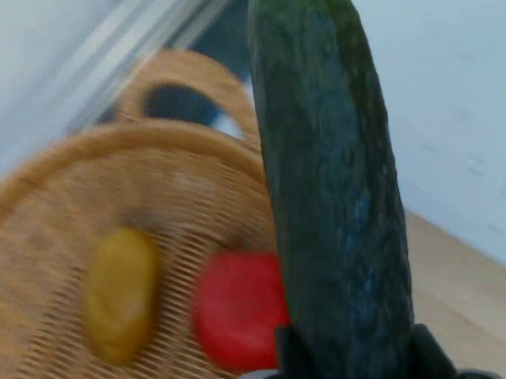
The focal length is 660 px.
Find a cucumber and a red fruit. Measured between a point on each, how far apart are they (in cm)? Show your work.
Cucumber: at (321, 110), depth: about 14.8 cm
Red fruit: at (241, 305), depth: about 39.3 cm
Offset in the image plane: about 6.7 cm
Depth offset = 39.3 - 14.8 = 24.5 cm
Straight-line distance = sqrt(offset in the image plane^2 + depth offset^2) = sqrt(6.7^2 + 24.5^2) = 25.4 cm
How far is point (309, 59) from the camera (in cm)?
14.8
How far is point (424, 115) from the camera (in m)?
0.541
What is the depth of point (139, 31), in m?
0.644
